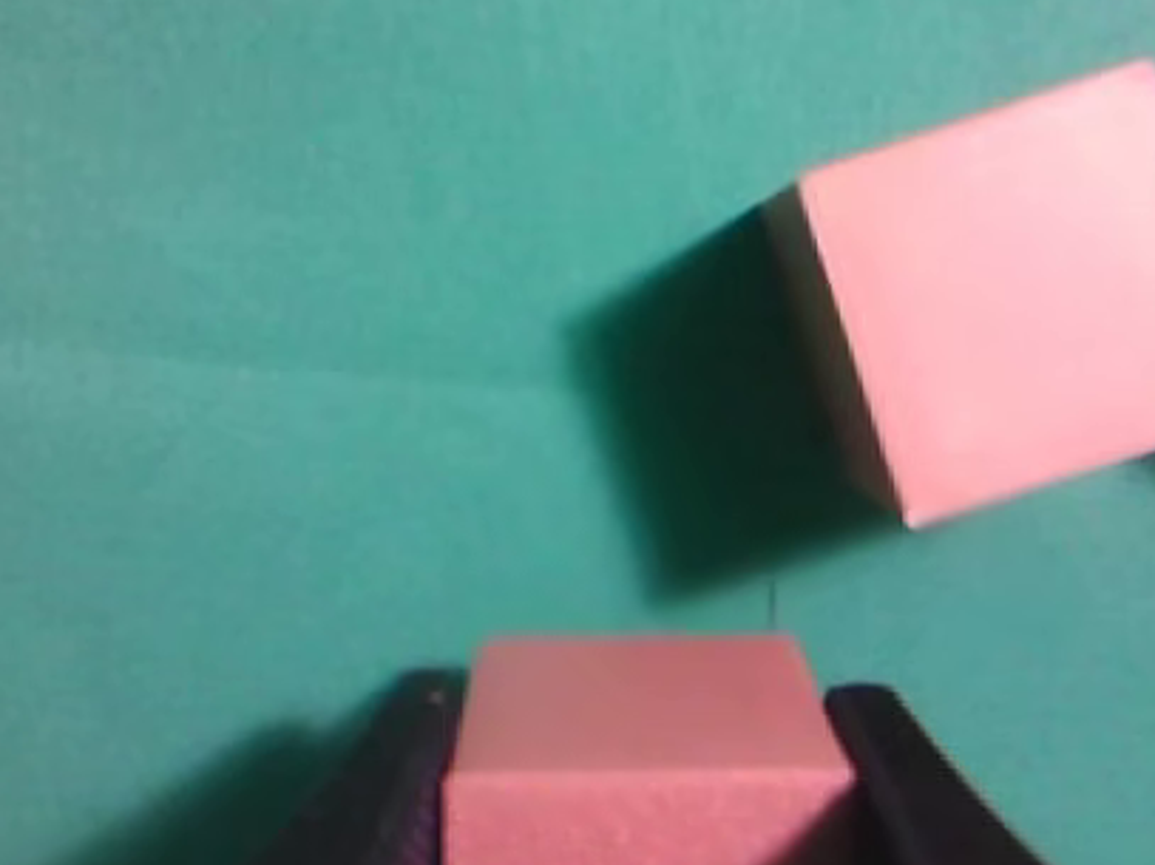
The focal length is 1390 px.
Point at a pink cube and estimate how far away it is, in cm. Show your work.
Position in the image: (1011, 293)
Endpoints: (957, 122), (1070, 476)
Apparent span = √((1070 − 957)² + (476 − 122)²) = 372 px
Physical span ≈ 3.0 cm
Depth = focal length × physical span / apparent span = 1390 × 3.0 / 372 = 11.2 cm
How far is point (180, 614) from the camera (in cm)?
14.4
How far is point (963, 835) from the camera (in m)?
0.091
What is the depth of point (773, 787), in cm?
10.0
